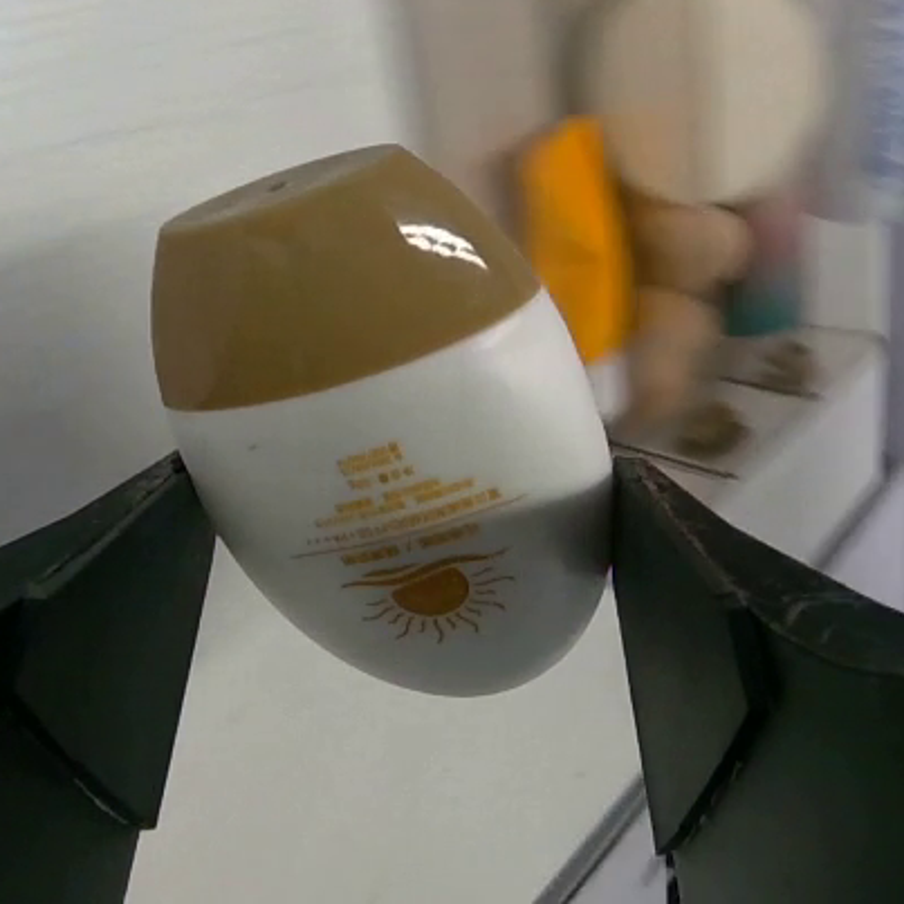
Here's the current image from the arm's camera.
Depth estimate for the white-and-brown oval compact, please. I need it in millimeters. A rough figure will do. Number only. 118
